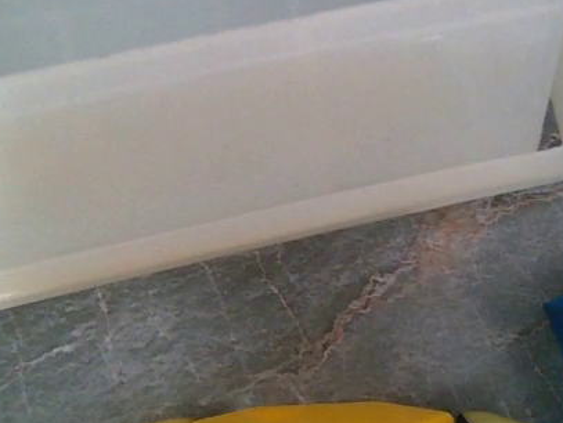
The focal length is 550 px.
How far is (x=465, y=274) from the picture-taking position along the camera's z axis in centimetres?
9.7

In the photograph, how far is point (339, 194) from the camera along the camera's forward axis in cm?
6.6

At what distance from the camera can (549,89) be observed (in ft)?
0.198

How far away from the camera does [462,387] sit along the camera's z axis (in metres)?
0.095

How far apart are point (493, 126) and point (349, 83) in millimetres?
19

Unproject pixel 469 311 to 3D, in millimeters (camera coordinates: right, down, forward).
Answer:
(35, 18, 96)

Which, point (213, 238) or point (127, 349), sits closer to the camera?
point (213, 238)

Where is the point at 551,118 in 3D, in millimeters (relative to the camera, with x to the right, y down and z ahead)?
(32, -11, 63)

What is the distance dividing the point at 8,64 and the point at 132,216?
2.17 inches

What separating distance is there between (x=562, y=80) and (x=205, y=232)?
0.147 feet

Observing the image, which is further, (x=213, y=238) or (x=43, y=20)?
(x=43, y=20)

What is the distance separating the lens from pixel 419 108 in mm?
60

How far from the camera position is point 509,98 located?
0.061 m

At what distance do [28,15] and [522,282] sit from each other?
10.1cm

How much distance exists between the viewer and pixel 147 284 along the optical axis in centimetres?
9.9

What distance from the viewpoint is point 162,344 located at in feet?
0.319

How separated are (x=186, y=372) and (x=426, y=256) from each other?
48mm

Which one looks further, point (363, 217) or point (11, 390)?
point (11, 390)

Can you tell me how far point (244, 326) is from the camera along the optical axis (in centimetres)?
9.7

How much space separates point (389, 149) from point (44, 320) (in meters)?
0.070

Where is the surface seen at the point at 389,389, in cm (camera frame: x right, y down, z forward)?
(1.9, 3.2, 9.5)
